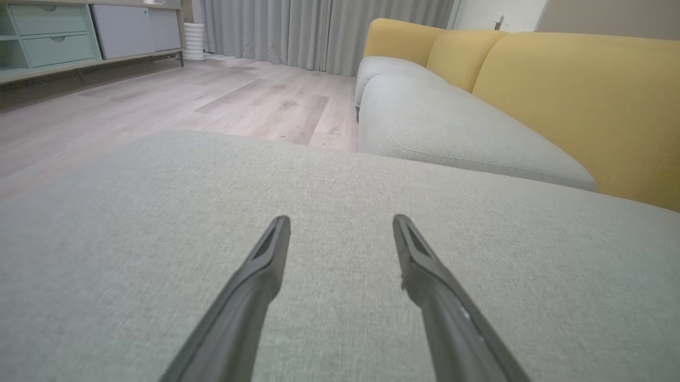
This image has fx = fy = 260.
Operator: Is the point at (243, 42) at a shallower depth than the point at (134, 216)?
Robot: Nope
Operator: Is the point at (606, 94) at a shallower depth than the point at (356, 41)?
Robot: Yep
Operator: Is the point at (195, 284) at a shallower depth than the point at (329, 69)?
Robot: Yep
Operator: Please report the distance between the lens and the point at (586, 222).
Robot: 31.6 cm
